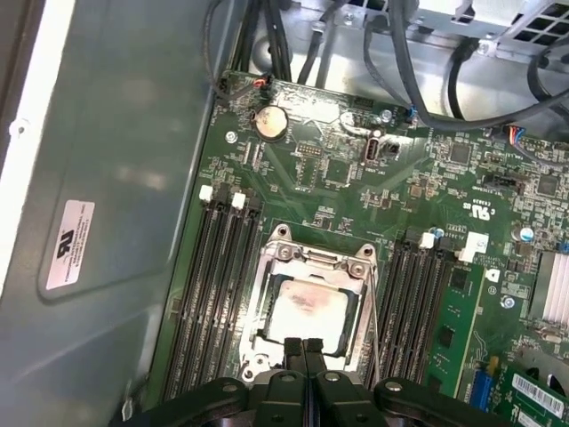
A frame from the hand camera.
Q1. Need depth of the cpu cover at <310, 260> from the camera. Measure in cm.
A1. About 22.0cm from the camera.

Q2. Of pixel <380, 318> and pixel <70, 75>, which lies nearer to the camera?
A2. That would be pixel <70, 75>.

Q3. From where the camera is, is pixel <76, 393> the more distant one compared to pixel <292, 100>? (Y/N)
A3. N

